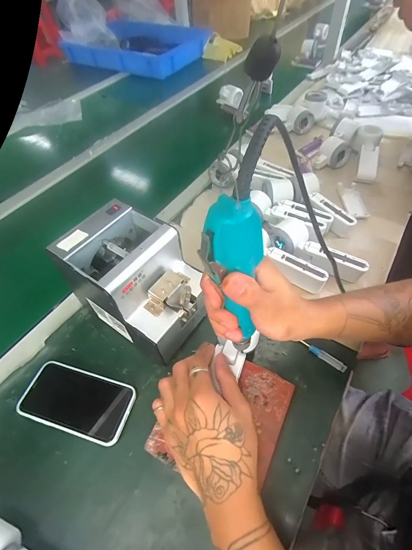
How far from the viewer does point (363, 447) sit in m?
0.47

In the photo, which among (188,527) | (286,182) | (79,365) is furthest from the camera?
(286,182)

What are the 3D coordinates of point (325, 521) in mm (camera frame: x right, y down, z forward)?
(227, 468, 542)

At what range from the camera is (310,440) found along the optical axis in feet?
1.15

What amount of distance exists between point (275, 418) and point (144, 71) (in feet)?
4.29

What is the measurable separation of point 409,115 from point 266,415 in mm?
929

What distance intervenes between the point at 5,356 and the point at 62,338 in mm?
84

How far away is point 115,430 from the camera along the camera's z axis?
1.180 ft

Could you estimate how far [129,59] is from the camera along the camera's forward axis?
1.12 metres

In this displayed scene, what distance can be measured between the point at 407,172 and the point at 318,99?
32.7 centimetres

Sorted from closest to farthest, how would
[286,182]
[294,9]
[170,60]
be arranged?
[286,182]
[170,60]
[294,9]

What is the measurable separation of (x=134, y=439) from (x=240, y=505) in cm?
16.2

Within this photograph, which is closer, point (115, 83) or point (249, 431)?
point (249, 431)

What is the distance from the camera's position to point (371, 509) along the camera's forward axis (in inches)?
16.44

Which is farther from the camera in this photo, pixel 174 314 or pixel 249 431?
pixel 174 314

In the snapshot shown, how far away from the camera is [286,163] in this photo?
2.357 ft

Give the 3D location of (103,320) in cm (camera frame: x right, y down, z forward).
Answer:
(-16.3, 7.2, 45.5)

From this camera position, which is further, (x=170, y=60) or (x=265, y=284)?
(x=170, y=60)

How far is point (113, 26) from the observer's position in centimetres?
139.1

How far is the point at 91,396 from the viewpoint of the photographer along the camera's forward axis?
1.265ft

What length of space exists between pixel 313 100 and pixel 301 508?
908mm

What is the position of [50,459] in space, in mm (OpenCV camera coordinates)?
(-189, 224, 348)

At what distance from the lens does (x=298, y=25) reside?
5.575ft
